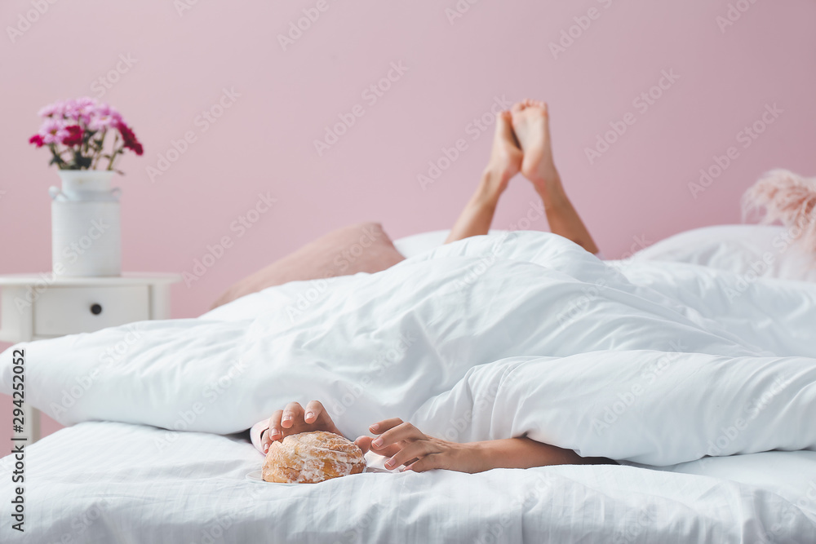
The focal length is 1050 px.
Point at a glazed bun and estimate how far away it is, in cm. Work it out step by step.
Location: (312, 458)
Endpoints: (263, 463), (361, 453)
Apparent size = √((361 - 263)² + (463 - 453)²) = 99 px
True size ≈ 13.0 cm
Distance = focal length × true size / apparent size = 1050 × 13.0 / 99 = 137.9 cm
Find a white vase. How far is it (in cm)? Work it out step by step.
Location: (86, 224)
Endpoints: (83, 170), (87, 276)
Apparent size = √((87 - 83)² + (276 - 170)²) = 106 px
True size ≈ 22.8 cm
Distance = focal length × true size / apparent size = 1050 × 22.8 / 106 = 225.8 cm
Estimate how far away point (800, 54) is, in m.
2.52
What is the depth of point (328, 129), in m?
2.65
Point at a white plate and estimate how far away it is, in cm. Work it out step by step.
Location: (260, 479)
Endpoints: (247, 478), (389, 471)
Apparent size = √((389 - 247)² + (478 - 471)²) = 142 px
True size ≈ 19.1 cm
Distance = focal length × true size / apparent size = 1050 × 19.1 / 142 = 141.2 cm
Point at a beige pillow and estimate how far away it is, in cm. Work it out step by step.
Location: (324, 260)
Endpoints: (213, 304), (389, 241)
Apparent size = √((389 - 213)² + (304 - 241)²) = 187 px
True size ≈ 41.2 cm
Distance = focal length × true size / apparent size = 1050 × 41.2 / 187 = 231.3 cm
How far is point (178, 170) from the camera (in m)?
2.67
